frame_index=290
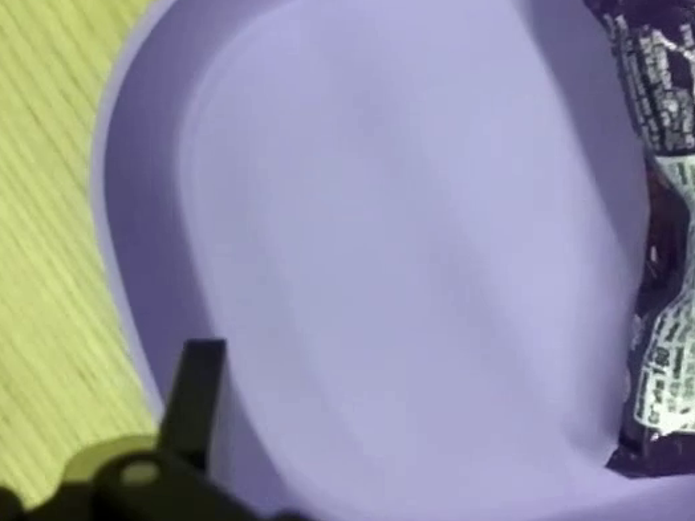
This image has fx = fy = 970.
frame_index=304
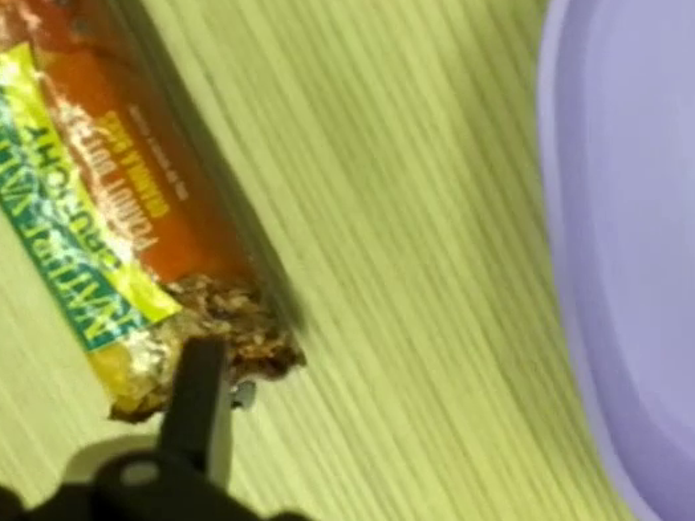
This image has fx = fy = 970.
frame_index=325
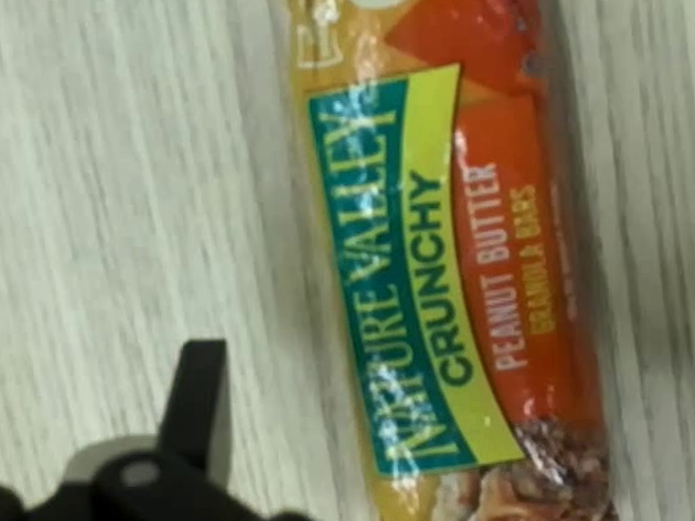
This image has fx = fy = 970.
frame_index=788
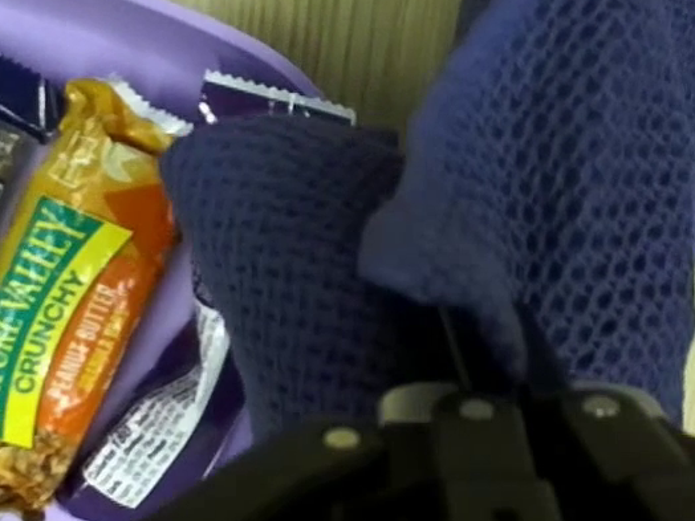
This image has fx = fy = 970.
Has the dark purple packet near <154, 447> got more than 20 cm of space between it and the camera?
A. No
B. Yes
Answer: B
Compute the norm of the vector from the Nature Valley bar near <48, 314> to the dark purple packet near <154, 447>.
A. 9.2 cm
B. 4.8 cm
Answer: B
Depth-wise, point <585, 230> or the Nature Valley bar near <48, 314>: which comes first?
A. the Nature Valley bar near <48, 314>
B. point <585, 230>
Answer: B
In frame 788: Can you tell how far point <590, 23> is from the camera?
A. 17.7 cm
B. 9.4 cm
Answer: A
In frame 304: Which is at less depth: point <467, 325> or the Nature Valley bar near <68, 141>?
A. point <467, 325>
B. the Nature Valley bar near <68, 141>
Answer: B
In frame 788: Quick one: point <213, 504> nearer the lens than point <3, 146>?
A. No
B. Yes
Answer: B
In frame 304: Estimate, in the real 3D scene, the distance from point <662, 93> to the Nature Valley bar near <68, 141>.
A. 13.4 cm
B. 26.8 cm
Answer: A
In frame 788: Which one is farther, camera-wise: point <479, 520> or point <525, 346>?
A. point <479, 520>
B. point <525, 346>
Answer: B
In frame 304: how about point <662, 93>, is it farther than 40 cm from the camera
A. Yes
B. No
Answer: B
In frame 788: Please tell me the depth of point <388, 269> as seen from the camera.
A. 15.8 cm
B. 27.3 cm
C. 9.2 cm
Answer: A
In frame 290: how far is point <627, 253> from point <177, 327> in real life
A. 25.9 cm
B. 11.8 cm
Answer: B
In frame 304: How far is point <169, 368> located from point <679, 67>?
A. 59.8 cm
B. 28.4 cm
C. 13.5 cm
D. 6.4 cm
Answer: C
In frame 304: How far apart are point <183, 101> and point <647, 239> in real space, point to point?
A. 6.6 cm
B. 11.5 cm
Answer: B
